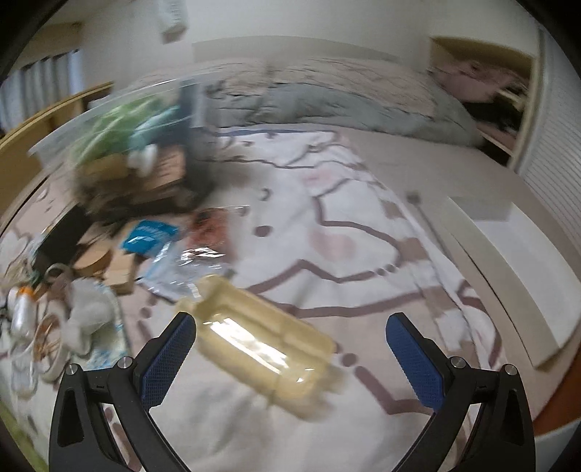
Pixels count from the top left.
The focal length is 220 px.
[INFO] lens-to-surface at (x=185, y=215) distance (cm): 28.4
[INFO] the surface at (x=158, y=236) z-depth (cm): 23.3
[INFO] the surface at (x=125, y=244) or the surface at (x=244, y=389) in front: surface at (x=244, y=389)
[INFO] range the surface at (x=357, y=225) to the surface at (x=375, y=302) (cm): 10.6
